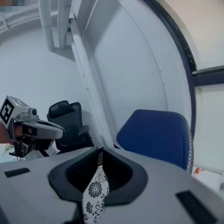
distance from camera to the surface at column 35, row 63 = 28.3 inches
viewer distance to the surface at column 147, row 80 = 18.4 inches
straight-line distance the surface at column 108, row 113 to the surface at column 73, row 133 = 21.5 inches
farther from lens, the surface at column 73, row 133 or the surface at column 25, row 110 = the surface at column 73, row 133
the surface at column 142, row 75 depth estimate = 19.0 inches
